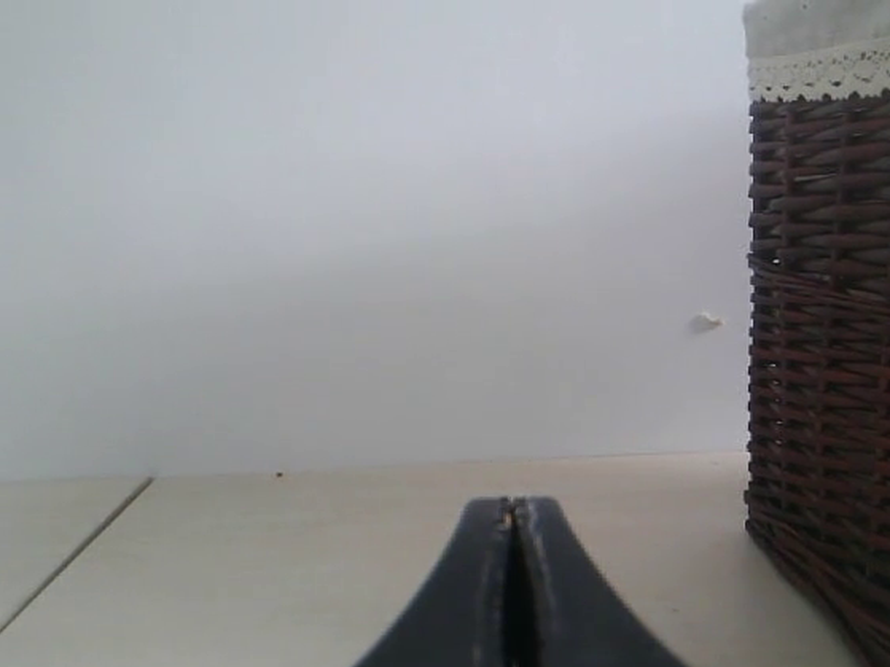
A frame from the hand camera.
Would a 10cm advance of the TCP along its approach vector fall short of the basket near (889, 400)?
yep

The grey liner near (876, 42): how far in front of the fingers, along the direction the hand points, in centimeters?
approximately 27.4cm

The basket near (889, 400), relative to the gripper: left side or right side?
right

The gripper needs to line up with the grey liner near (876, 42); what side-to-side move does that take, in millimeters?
right by 162mm

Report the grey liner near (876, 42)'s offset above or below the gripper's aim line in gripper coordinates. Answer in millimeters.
up by 75mm

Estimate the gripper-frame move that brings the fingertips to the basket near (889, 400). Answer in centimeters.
right by 18.2cm, down by 8.4cm, forward by 24.3cm

